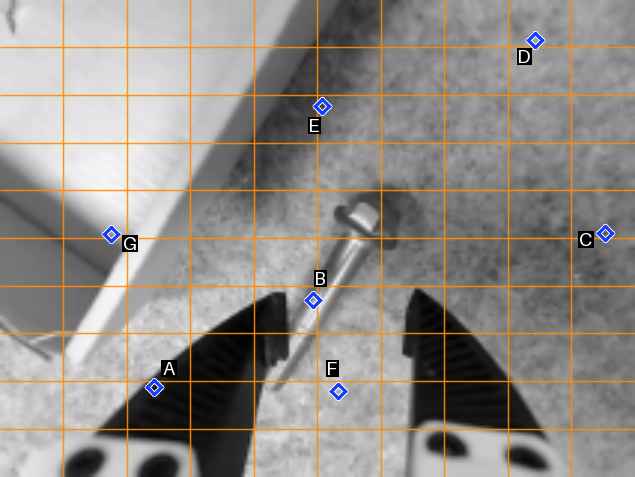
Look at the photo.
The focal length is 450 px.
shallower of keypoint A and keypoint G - keypoint A
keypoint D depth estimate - 0.124 m
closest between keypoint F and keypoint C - keypoint C
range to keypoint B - 0.152 m
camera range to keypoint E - 0.139 m
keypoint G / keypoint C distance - 0.162 m
